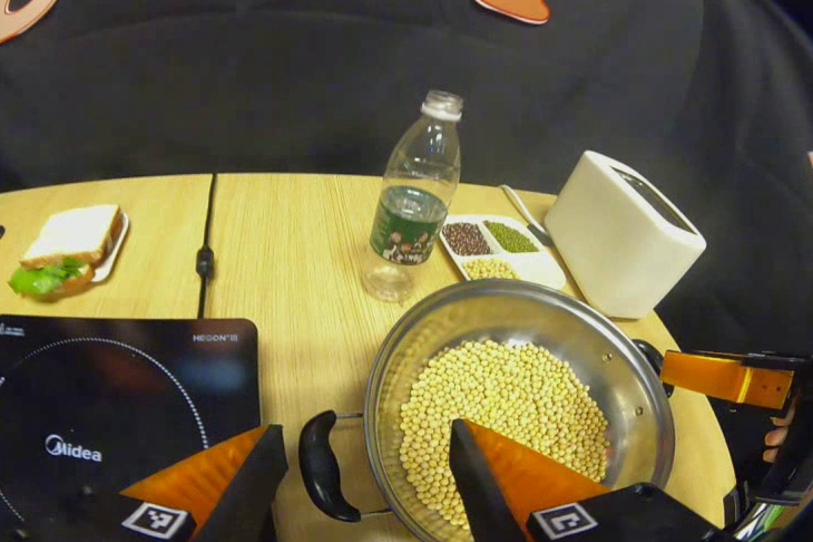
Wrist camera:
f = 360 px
width across the bottle seen at (422, 168) - 5.5 cm
camera depth of the black induction cooktop seen at (106, 395) - 18.2 cm
